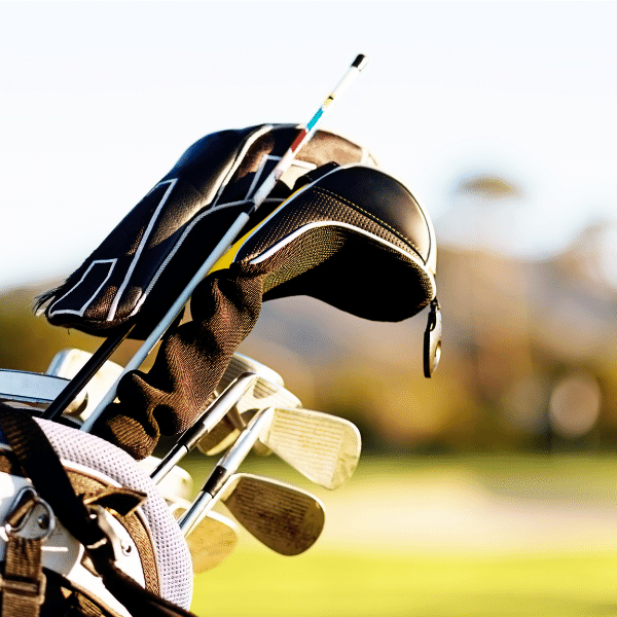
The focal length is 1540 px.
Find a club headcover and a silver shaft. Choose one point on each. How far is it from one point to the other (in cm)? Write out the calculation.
Club headcover: at (184, 226), depth ≈ 115.1 cm
Silver shaft: at (224, 242), depth ≈ 114.4 cm
Gap across the image ≈ 3.2 cm
Depth gap = 115.1 - 114.4 = 0.7 cm
Distance = sqrt(gap across the image^2 + depth gap^2) = sqrt(3.2^2 + 0.7^2) = 3.3 cm
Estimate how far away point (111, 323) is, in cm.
111.7
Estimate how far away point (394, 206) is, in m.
1.149
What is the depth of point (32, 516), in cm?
95.6
